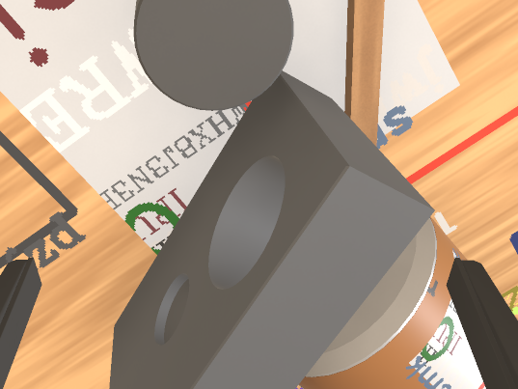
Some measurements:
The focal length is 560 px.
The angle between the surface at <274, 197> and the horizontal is 8°.
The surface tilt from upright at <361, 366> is 79°.
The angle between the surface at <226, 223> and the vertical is 56°.
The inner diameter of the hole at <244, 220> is 4.1 centimeters.
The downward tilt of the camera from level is 60°.
